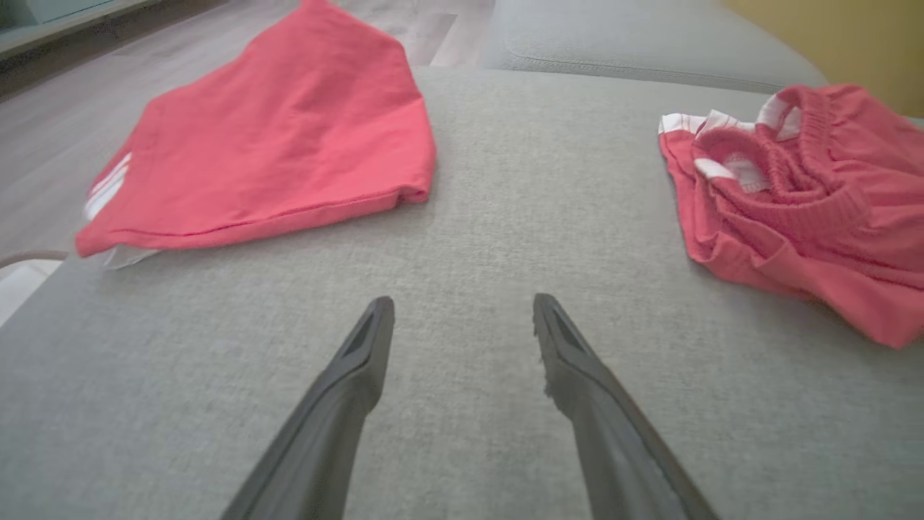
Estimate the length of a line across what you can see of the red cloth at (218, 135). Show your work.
Real size ≈ 21.2 cm
Opposite edges: (110, 161), (417, 88)
Size in the image = √((417 - 110)² + (161 - 88)²) = 316 px
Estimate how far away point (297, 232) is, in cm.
19.1
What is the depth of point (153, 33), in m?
1.70
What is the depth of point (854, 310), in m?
0.14
